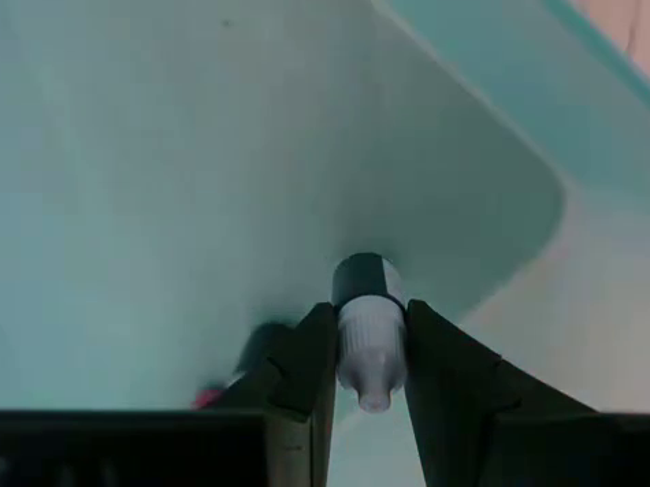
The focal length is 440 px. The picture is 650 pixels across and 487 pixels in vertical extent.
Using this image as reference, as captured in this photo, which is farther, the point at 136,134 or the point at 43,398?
the point at 43,398

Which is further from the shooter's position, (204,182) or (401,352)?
(204,182)

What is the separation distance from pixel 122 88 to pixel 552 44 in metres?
0.11

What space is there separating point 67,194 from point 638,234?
15.8 cm

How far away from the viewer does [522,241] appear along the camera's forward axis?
0.12 m

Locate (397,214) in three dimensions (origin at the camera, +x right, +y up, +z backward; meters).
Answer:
(0.020, 0.008, -0.120)

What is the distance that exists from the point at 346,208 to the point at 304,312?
3.6 cm

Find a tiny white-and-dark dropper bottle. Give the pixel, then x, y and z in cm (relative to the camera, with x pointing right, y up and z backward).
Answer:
(367, 324), at (0.9, -1.7, -9.1)

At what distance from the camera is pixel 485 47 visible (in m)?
0.10

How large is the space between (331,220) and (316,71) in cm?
3.9

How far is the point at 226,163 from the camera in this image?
0.12 metres

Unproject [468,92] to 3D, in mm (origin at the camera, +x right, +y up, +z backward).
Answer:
(34, 36, -105)

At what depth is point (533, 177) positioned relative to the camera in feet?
0.36

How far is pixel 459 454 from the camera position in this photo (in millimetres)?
66

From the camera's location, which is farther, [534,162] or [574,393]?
[574,393]

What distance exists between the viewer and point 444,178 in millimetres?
114

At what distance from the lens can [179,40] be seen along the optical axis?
0.11 metres

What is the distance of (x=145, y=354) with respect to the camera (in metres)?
0.15
